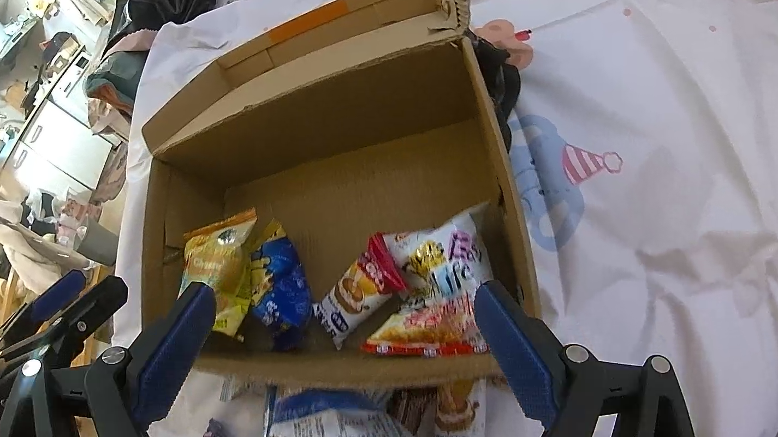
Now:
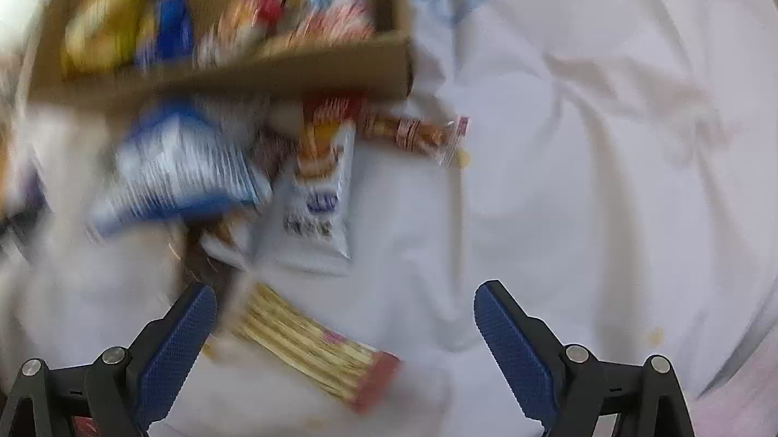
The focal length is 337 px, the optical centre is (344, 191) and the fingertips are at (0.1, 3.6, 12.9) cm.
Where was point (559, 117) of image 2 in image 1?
[653, 319]
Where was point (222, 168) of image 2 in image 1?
out of view
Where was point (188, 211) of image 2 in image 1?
out of view
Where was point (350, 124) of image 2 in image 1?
[482, 381]
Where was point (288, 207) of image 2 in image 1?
out of view
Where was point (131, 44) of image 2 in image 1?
[249, 302]
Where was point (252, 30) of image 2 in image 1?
[377, 298]
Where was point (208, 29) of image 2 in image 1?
[327, 288]
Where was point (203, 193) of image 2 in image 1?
out of view
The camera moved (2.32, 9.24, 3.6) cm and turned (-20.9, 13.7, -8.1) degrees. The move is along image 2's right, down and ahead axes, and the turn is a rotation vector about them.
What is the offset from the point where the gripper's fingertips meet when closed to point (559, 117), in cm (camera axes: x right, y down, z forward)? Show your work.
Same point in image 1: (653, 319)
Lens distortion: too large to triangulate
Depth ≈ 16.9 cm
Right of the camera ≈ 12.9 cm
Down from the camera ≈ -4.5 cm
Offset = (right, down, depth) - fingertips = (12.9, -4.5, 16.9) - (0.1, 3.6, 12.9) = (12.8, -8.1, 4.0) cm
Would closing now pinch that exact spot? no
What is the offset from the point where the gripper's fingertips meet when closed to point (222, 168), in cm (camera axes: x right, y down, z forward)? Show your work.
Same point in image 1: out of view, so can't triangulate
Depth ≈ 15.2 cm
Right of the camera ≈ -5.8 cm
Down from the camera ≈ -1.1 cm
Offset = (right, down, depth) - fingertips = (-5.8, -1.1, 15.2) - (0.1, 3.6, 12.9) = (-5.9, -4.7, 2.3) cm
Would closing now pinch that exact spot? no
